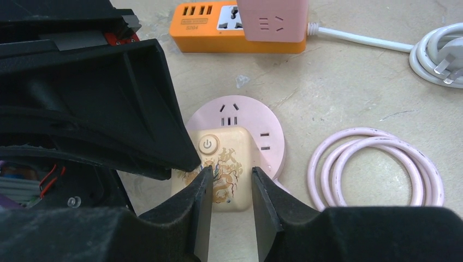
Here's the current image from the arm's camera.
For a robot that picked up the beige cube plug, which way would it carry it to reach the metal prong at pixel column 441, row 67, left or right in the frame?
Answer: right
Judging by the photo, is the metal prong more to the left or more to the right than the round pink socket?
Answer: right
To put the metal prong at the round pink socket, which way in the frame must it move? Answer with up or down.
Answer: down
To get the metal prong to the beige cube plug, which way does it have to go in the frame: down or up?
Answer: down
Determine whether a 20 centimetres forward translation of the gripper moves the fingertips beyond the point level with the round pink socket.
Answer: Yes
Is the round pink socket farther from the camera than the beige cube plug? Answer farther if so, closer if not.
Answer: farther
